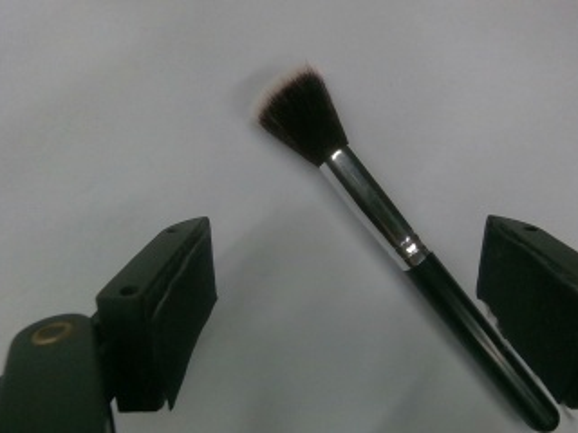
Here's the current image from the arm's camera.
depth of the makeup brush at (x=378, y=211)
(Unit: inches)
5.0 in
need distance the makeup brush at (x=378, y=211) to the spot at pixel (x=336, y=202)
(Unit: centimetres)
1.5 cm
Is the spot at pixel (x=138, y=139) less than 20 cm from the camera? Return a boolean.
true
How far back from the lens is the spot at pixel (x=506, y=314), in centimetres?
8.7 cm
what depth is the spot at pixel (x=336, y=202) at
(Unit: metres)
0.136 m
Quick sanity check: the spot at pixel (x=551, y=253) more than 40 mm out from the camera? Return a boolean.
true
